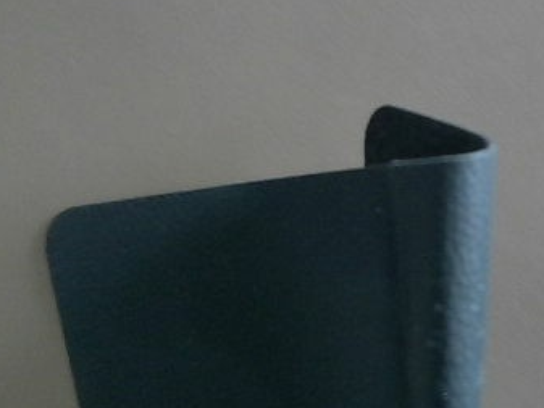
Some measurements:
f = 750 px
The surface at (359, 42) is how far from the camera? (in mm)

176 mm

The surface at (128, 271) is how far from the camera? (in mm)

174 mm

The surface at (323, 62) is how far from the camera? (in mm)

179 mm

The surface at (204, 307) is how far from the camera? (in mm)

165 mm

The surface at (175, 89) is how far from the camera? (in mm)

191 mm

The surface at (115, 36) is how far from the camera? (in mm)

193 mm

